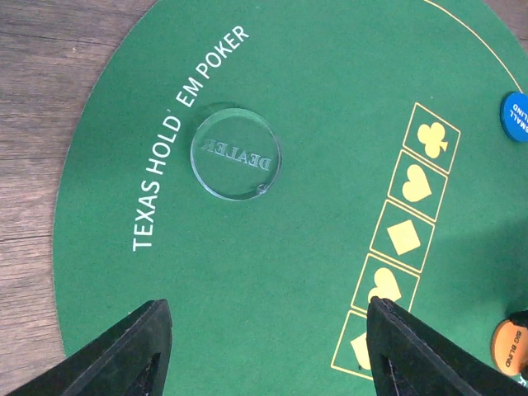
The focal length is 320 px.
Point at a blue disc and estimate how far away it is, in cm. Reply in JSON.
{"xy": [514, 109], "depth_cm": 31.2}
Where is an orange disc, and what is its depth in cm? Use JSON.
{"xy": [510, 337], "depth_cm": 29.3}
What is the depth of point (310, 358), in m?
0.229
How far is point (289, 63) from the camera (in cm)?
23.6
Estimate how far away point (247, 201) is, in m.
0.219
